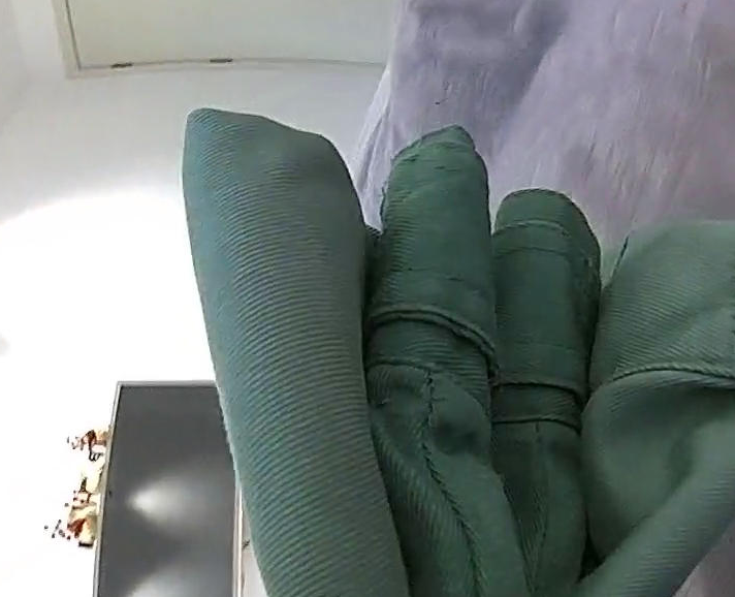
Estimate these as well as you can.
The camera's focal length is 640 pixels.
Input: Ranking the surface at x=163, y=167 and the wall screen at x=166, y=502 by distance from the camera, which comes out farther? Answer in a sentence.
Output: The surface at x=163, y=167 lies farther out.
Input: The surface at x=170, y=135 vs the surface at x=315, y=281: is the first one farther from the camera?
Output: Yep
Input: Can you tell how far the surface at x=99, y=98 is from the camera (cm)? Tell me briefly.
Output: Roughly 257 cm from the viewpoint.
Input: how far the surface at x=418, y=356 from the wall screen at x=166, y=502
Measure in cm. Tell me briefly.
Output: Somewhere around 173 cm.
